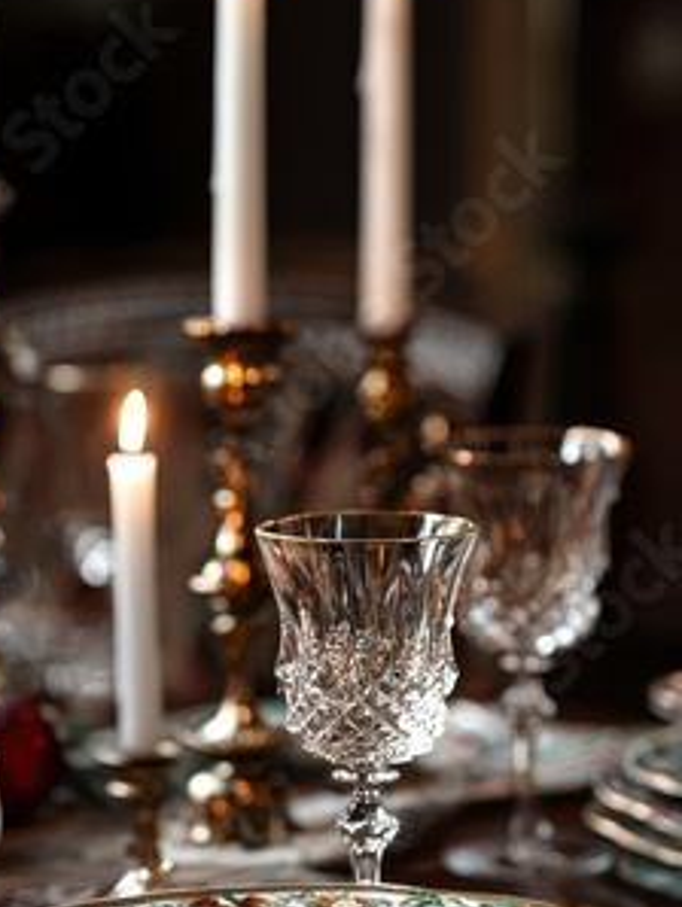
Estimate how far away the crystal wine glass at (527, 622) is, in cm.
157.1
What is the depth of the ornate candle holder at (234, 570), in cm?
159.3
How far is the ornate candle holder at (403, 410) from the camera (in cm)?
170.1
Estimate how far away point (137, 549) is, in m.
1.49
